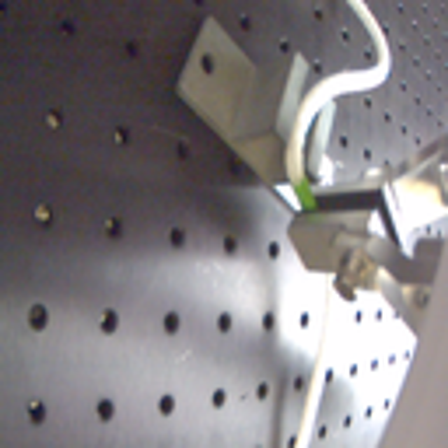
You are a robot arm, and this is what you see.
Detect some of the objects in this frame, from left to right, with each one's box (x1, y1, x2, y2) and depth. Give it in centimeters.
1. perforated metal panel: [0, 0, 448, 448]; 13.1 cm
2. metal bracket: [178, 18, 336, 186]; 14.2 cm
3. white cable: [294, 276, 336, 448]; 17.2 cm

